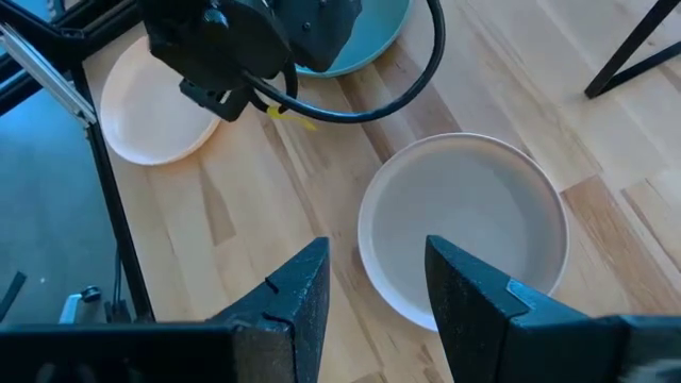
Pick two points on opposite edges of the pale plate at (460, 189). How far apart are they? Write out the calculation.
Physical span ≈ 19.1 cm
Opposite edges: (361, 257), (556, 193)
Span in pixels = √((556 - 361)² + (257 - 193)²) = 205 px
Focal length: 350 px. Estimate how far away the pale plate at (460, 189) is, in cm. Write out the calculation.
Distance = focal length × physical span / span in pixels = 350 × 19.1 / 205 = 32.6 cm
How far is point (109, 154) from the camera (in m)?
0.461
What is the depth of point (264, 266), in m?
0.378
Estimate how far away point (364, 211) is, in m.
0.348
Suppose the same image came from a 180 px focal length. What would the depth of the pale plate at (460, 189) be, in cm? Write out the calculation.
Distance = focal length × physical span / span in pixels = 180 × 19.1 / 205 = 16.8 cm
